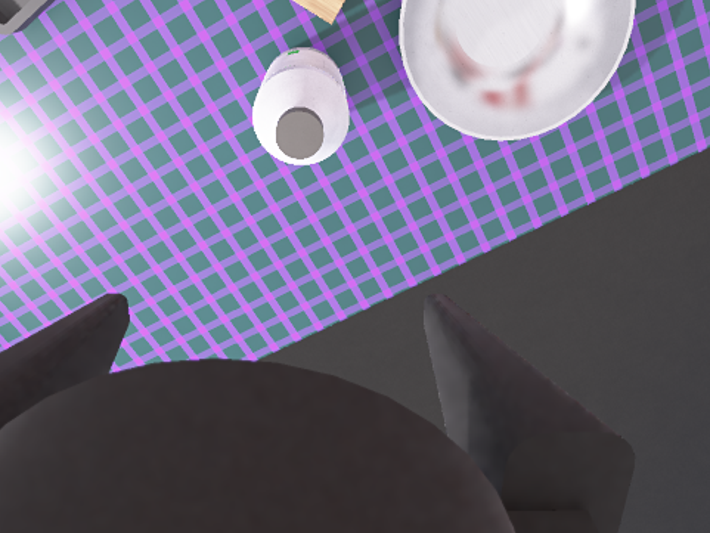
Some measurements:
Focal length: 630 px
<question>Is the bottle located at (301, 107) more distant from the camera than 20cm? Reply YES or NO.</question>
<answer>YES.</answer>
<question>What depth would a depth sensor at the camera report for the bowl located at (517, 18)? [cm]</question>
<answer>~50.2cm.</answer>
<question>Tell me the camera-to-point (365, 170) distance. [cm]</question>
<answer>~55.5cm.</answer>
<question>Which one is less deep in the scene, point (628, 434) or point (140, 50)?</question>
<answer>Point (140, 50).</answer>
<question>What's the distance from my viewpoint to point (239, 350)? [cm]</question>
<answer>~63.2cm.</answer>
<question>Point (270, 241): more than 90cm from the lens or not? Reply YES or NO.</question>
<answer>NO.</answer>
